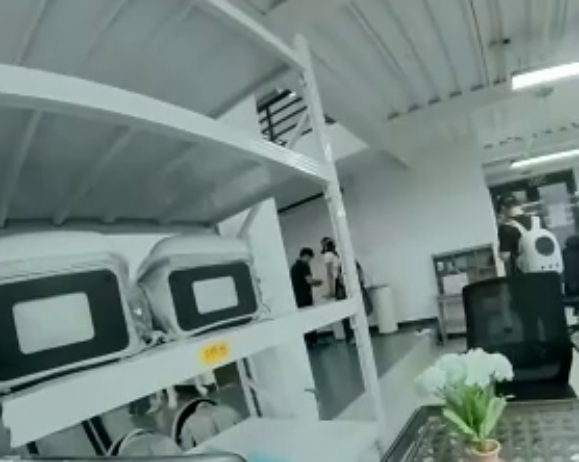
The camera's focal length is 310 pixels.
<question>I'd like to know how much farther the point at (298, 173) is than the point at (225, 286) from where the camera is.</question>
<answer>13.1 centimeters.</answer>
<question>please estimate depth for the point at (188, 302)</question>
<answer>70.8 centimeters.</answer>
<question>Say the depth of the point at (382, 207).</question>
<answer>469.8 centimeters.</answer>
<question>At what distance from the camera does the point at (261, 363) appear?</question>
<answer>122.4 centimeters.</answer>
<question>Compute the depth of the point at (221, 225) in camera coordinates.</question>
<answer>136.7 centimeters.</answer>
<question>Now find how far the point at (142, 225) is from the point at (298, 173).</question>
<answer>56.8 centimeters.</answer>
